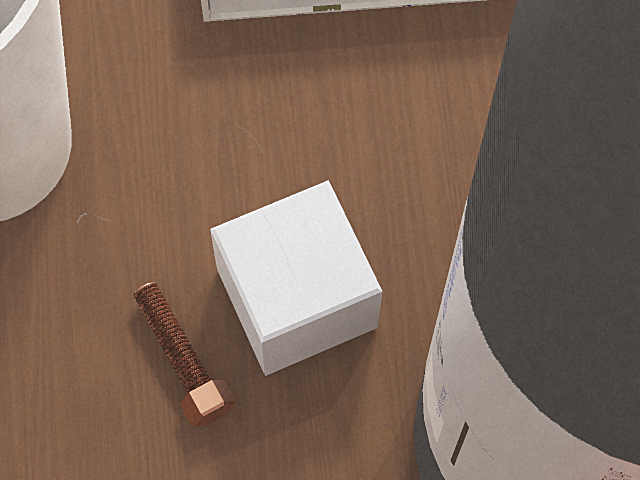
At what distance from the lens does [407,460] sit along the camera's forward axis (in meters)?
0.452

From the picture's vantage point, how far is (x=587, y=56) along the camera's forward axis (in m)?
0.219

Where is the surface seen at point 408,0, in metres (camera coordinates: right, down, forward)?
(0.028, -0.076, 0.502)

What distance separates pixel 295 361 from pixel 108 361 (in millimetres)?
54

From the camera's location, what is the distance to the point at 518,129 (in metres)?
0.233

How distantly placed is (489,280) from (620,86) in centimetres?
7.4

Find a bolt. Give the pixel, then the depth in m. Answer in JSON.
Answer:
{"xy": [187, 366], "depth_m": 0.451}

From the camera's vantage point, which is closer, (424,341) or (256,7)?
(424,341)

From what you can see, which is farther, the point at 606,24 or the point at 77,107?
the point at 77,107

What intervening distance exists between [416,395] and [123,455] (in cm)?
8.5

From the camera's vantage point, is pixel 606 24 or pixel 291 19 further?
pixel 291 19

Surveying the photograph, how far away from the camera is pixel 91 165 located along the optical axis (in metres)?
0.483

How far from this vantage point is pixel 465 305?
12.27 inches

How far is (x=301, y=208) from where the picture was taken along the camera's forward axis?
1.442ft

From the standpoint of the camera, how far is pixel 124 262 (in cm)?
47.2

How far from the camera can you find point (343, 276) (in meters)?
0.433

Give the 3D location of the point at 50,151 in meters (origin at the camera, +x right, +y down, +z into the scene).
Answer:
(-0.077, -0.025, 0.454)

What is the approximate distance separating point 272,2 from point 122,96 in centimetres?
5.5
